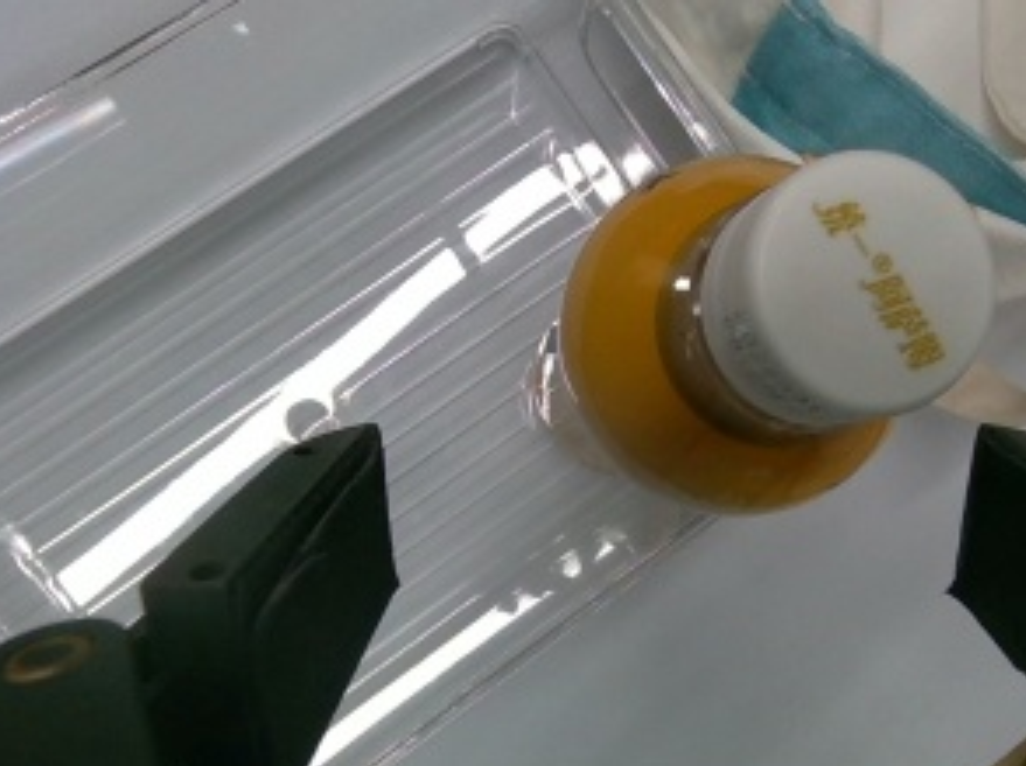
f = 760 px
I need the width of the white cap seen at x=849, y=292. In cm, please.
3.2 cm
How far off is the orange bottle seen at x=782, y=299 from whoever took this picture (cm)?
8.1 cm
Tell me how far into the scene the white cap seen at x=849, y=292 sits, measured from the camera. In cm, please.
8.1 cm
